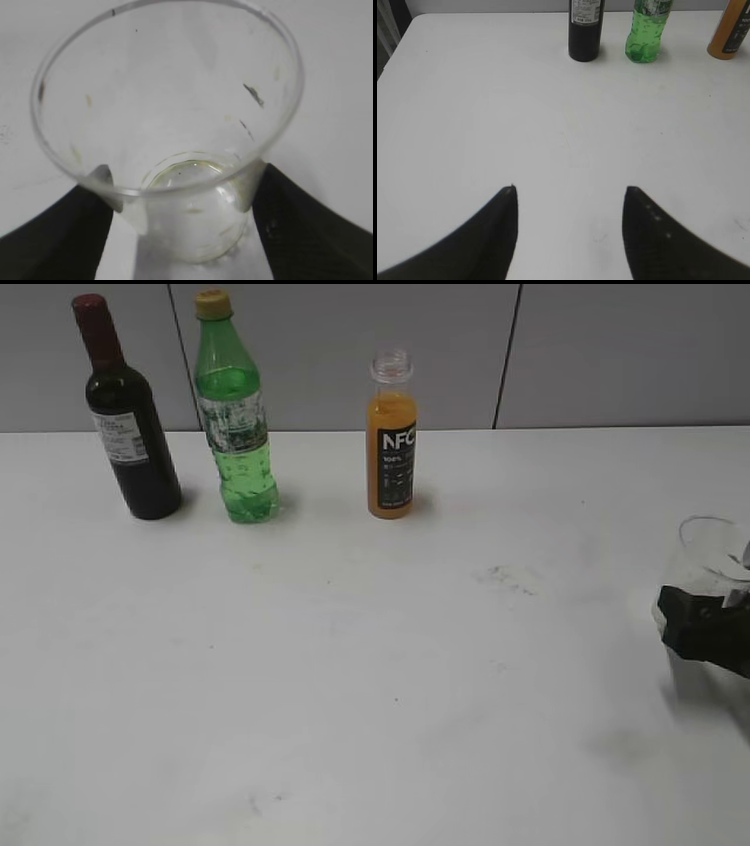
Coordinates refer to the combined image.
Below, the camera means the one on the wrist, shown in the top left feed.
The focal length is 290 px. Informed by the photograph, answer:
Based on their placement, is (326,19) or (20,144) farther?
(326,19)

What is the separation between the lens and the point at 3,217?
0.151 metres

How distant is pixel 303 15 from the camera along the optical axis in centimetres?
24.2

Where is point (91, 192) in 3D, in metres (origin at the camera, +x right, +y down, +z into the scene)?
(-0.032, 0.021, 0.094)

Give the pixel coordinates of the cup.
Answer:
(174,87)

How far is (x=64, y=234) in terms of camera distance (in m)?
0.071

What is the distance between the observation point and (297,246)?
8.5cm

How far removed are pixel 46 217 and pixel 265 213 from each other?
7.4 centimetres

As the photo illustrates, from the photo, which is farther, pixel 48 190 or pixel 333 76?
pixel 333 76

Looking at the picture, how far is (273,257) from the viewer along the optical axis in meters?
0.102

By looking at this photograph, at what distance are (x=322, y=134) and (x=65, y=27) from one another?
0.762 feet

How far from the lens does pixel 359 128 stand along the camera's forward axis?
0.567 ft

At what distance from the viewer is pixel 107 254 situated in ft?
0.470

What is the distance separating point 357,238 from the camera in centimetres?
7.1

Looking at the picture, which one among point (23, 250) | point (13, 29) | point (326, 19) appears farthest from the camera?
point (13, 29)

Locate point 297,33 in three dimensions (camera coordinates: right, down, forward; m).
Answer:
(0.086, -0.075, 0.227)

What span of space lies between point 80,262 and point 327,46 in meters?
0.213

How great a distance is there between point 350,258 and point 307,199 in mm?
32
